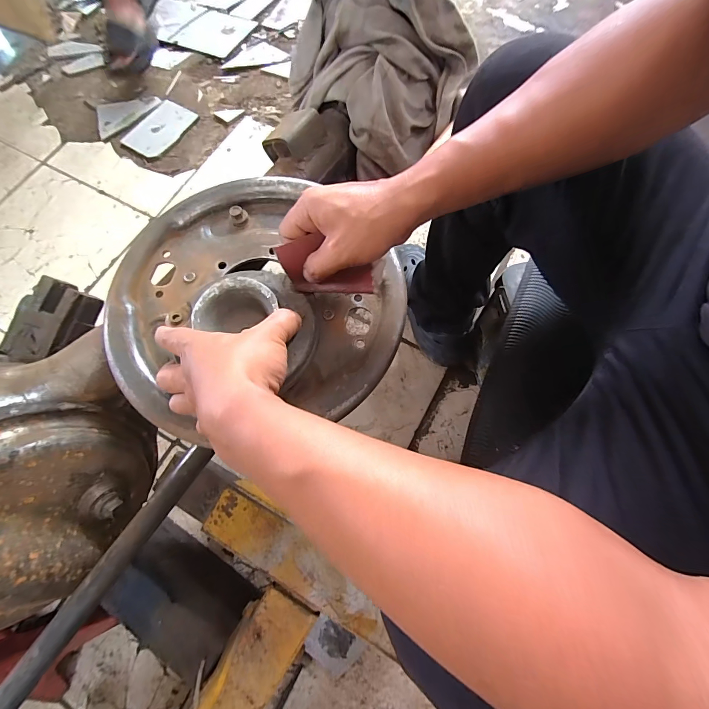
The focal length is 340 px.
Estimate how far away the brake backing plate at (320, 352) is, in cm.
32.7
